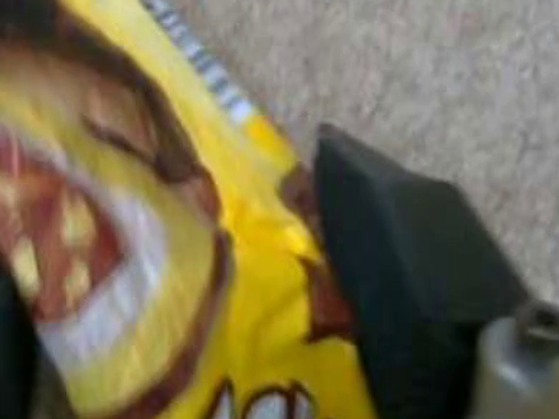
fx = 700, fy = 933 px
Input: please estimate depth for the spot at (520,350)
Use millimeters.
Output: ~90 mm
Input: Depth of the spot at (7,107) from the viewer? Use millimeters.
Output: ~92 mm
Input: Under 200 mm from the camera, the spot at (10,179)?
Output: yes
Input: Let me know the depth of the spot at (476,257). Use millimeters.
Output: ~101 mm
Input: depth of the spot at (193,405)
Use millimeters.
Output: ~98 mm
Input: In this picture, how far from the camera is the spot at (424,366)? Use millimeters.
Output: ~95 mm
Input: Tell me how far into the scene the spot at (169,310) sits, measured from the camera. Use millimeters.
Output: ~97 mm
